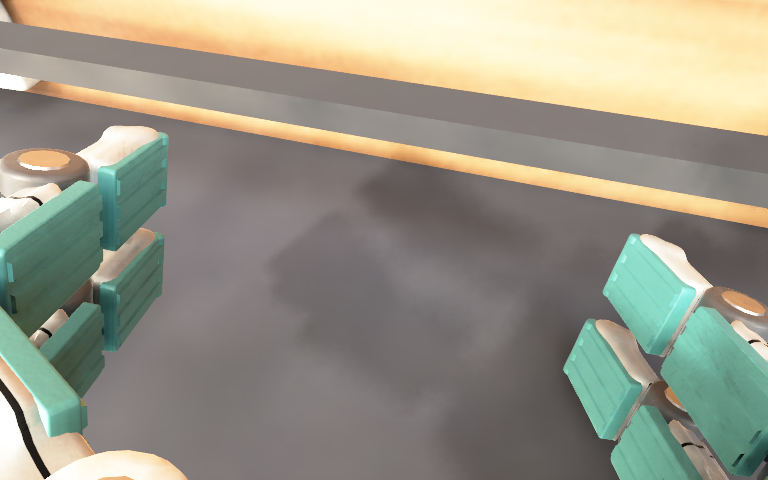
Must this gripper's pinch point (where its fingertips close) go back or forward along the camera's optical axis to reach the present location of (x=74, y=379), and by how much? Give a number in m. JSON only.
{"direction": "back", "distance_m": 0.041}

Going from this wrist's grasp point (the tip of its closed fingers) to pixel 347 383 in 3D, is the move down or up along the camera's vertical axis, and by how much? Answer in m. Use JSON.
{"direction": "down", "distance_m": 0.037}

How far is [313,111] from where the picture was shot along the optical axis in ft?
0.511

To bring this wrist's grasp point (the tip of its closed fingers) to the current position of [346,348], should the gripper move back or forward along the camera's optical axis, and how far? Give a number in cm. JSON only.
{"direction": "forward", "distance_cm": 2.4}

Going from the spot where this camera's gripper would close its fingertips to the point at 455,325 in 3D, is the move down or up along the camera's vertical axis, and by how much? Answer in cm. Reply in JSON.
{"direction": "down", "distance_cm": 2.2}

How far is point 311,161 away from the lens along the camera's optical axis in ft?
0.776

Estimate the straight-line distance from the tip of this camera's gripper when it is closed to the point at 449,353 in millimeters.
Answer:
41

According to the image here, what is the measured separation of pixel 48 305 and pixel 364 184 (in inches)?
5.78

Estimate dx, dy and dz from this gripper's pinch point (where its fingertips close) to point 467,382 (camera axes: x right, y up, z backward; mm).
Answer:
(24, -37, -15)

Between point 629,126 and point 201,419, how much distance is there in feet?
0.472

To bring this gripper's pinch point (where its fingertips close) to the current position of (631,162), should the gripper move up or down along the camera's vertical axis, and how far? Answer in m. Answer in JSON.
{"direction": "up", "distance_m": 0.026}

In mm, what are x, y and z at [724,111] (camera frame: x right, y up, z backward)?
(112, 42, -178)

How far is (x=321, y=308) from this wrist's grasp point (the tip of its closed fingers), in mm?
44

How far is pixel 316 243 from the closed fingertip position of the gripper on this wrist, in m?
0.061

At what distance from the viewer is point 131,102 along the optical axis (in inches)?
10.32

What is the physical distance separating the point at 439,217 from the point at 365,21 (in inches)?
3.04

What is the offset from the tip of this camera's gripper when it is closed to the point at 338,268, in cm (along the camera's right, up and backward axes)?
(-1.8, -0.4, -4.6)

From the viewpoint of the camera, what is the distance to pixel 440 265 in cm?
19.5

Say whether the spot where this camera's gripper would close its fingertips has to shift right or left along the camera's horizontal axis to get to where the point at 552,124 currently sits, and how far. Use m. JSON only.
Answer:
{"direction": "right", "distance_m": 0.043}

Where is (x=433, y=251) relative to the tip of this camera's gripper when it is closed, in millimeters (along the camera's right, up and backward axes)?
(17, 2, -51)
